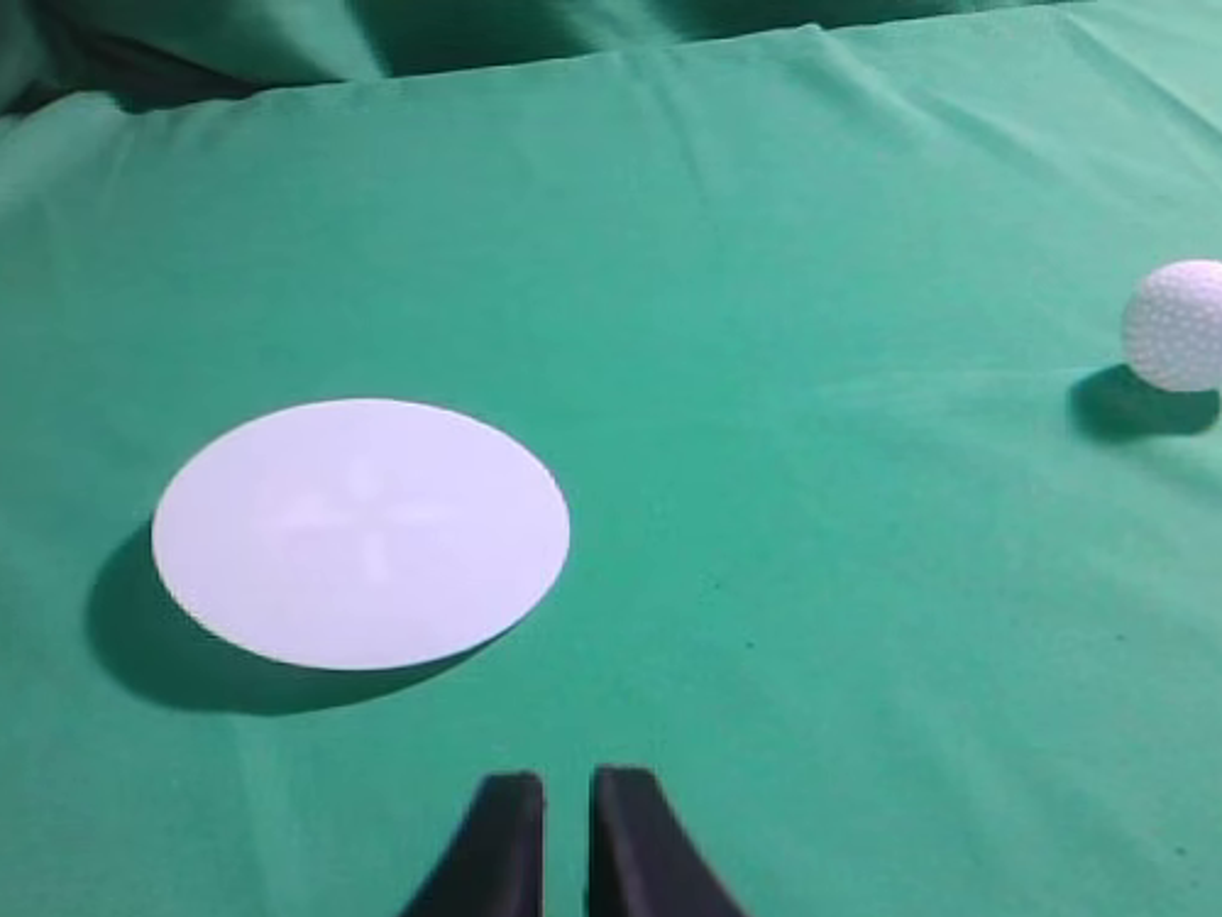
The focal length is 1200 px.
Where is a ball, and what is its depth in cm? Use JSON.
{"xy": [1191, 324], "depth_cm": 35.2}
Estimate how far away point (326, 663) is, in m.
0.305
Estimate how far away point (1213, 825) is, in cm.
25.7
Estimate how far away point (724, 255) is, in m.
0.475
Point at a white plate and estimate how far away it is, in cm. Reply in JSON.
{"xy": [360, 534], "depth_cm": 34.7}
